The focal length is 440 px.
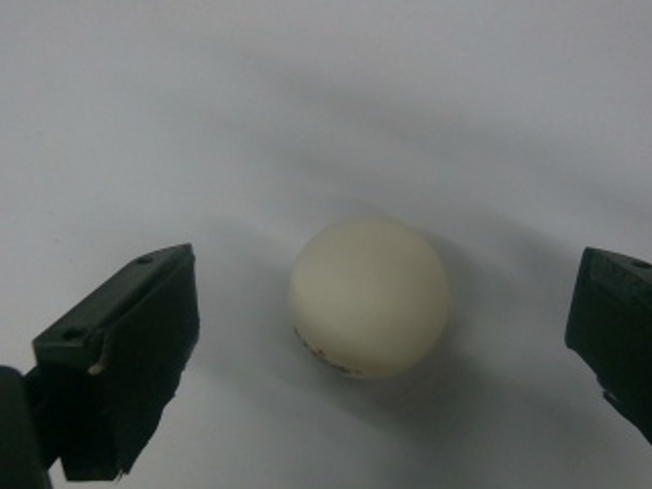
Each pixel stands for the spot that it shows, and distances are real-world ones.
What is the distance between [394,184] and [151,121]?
3.34 inches

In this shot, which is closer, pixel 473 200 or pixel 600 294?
pixel 600 294

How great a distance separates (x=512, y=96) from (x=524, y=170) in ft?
0.09

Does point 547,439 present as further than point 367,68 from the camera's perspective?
No

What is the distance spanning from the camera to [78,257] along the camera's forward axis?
140mm

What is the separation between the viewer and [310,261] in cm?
10.2

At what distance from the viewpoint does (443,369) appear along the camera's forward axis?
0.12 m

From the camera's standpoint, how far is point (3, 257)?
0.14m

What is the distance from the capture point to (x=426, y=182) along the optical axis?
0.14 meters

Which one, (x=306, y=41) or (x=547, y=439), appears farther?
(x=306, y=41)

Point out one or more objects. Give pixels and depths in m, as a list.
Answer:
- cream-white ball [369,296]: 0.095 m

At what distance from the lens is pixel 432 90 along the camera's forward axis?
0.485 ft

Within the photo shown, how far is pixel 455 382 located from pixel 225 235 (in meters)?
0.08

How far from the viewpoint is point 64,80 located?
0.520 feet

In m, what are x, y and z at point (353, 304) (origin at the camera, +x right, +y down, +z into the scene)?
(0.006, 0.013, 0.096)

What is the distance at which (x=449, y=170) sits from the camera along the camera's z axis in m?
0.14

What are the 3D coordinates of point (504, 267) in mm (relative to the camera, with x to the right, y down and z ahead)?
(53, 7, 130)

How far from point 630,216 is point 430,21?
0.09m
